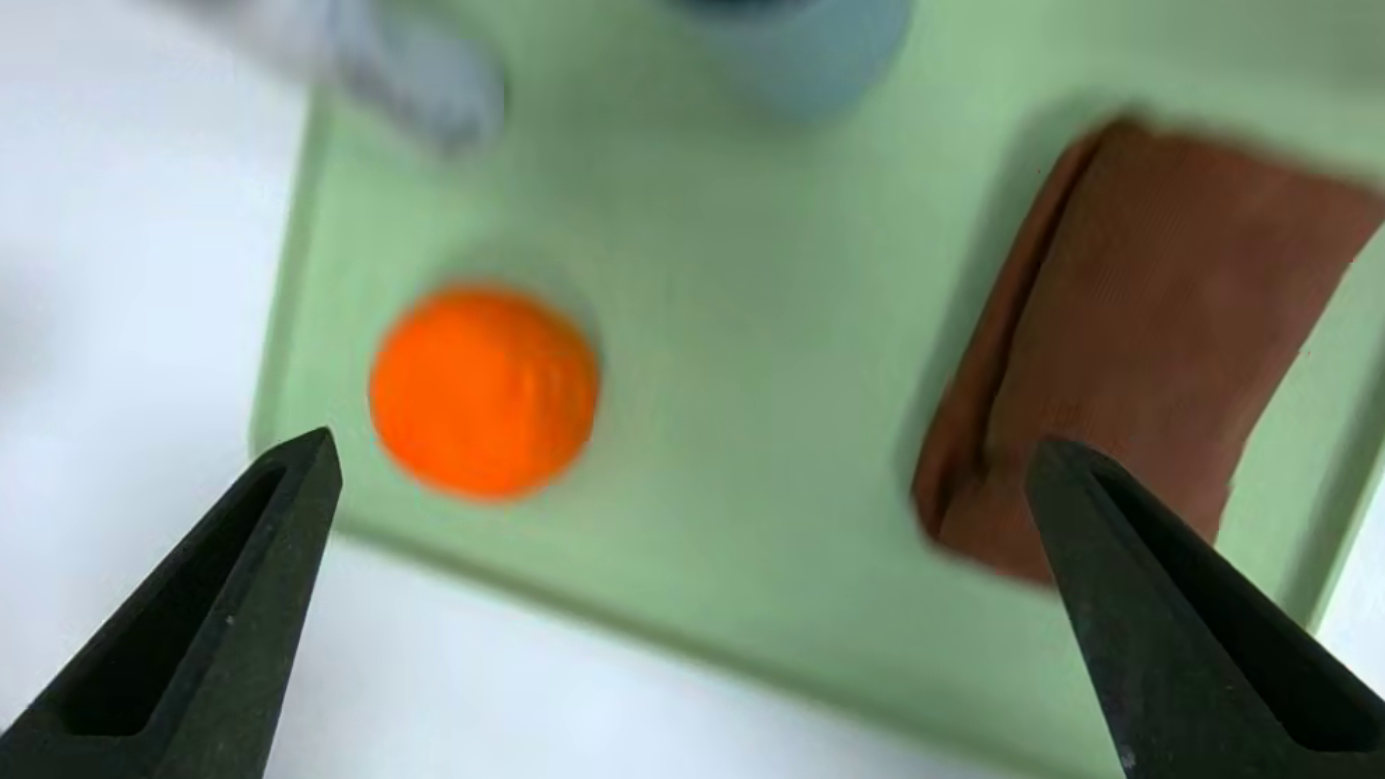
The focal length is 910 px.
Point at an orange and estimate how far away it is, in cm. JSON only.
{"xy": [485, 376], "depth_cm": 27.9}
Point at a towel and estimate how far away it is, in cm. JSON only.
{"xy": [1186, 250], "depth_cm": 22.5}
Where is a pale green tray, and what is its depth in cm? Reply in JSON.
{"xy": [769, 257], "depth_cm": 31.6}
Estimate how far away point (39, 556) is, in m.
0.44
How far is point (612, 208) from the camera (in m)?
0.33
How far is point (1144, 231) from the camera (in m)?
0.23
